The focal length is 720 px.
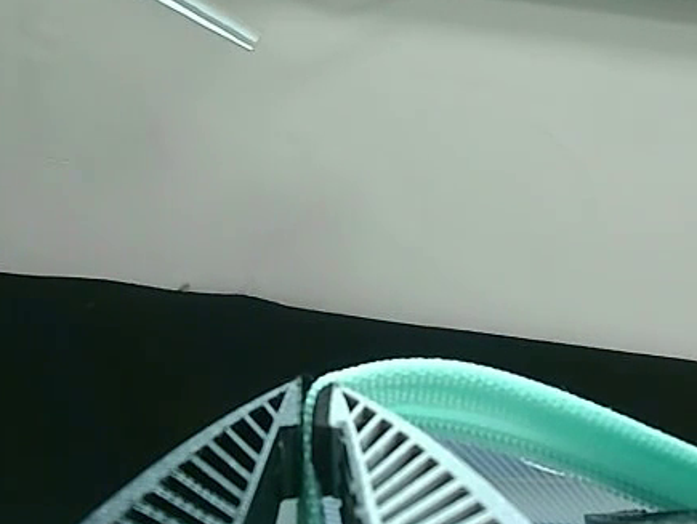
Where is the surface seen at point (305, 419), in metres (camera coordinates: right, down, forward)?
(-0.008, 0.030, 0.135)

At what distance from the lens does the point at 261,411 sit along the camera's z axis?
13.2 centimetres

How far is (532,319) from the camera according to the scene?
61.2cm

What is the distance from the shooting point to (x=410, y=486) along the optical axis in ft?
0.33

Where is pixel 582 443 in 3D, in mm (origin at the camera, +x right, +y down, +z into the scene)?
(52, 40, 158)

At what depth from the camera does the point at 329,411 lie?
126 mm

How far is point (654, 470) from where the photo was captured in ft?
0.52

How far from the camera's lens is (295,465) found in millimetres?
128

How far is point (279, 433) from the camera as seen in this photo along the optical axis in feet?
0.41

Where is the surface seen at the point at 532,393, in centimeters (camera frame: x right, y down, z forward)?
(4.1, 2.9, 15.9)

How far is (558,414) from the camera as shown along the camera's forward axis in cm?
15.8

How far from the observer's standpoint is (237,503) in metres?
0.10
